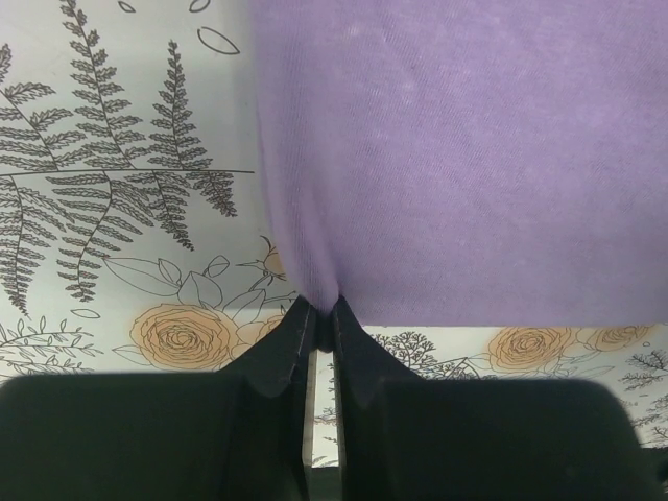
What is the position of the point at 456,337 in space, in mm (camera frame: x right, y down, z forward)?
(55, 35, 172)

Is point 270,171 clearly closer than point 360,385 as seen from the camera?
No

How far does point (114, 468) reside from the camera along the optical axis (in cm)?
2.9

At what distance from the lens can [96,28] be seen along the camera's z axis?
0.091 meters

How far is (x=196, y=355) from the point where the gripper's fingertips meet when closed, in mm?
57

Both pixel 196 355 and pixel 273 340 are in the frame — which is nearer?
pixel 273 340

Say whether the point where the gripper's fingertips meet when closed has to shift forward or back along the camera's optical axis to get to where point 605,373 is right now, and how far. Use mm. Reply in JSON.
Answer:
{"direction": "forward", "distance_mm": 52}

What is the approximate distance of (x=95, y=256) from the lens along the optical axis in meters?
0.130

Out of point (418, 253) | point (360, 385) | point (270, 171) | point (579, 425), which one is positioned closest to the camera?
point (579, 425)

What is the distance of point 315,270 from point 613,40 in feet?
0.328

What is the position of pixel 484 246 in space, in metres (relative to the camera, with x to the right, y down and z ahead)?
(0.053, -0.003, 0.137)

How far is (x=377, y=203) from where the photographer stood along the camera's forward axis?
12.5 centimetres

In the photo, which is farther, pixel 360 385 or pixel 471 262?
pixel 471 262

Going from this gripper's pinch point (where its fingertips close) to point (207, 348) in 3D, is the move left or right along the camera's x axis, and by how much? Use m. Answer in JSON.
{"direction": "left", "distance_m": 0.046}

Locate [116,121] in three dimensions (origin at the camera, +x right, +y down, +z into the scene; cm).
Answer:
(-5.4, -3.4, 10.4)

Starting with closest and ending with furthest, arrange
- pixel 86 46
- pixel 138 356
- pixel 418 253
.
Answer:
pixel 86 46
pixel 418 253
pixel 138 356

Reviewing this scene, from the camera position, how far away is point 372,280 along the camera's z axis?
0.469ft

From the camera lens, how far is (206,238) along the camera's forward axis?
13.0 cm

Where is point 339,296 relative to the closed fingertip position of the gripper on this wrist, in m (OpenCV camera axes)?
(0.006, -0.004, -0.011)

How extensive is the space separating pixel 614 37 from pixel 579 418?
104mm

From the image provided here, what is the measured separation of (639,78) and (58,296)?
185 millimetres

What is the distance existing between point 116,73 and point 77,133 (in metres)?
0.020

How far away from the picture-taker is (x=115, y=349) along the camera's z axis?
0.518 ft

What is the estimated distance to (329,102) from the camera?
10.6 cm

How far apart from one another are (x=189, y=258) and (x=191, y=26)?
69 mm

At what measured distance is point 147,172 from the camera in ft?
0.374
